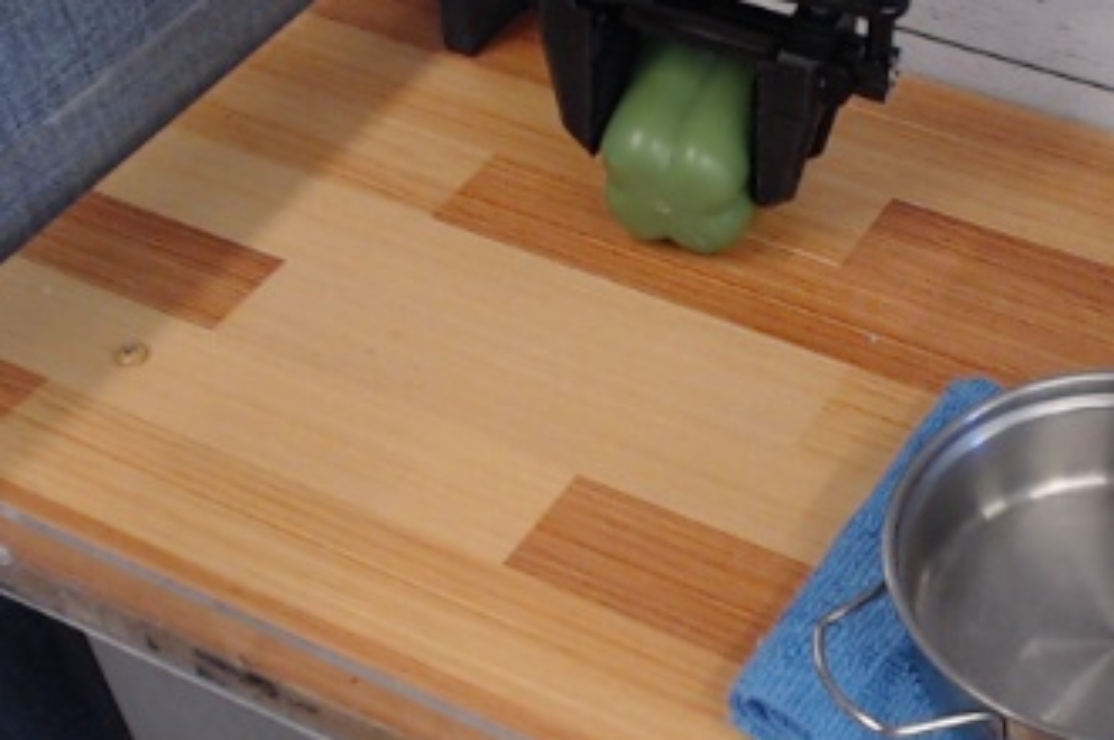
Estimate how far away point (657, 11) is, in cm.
49.5
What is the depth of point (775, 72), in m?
0.482
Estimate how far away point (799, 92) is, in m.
0.484
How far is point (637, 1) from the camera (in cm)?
49.5
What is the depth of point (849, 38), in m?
0.490
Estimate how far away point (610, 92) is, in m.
0.525
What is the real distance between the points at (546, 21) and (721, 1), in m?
0.043
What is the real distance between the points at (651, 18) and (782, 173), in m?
0.049
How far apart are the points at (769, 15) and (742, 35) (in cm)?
0.9
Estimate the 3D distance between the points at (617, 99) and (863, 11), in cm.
8.9
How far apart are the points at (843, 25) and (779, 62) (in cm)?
1.9
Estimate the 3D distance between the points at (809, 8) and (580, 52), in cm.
5.9
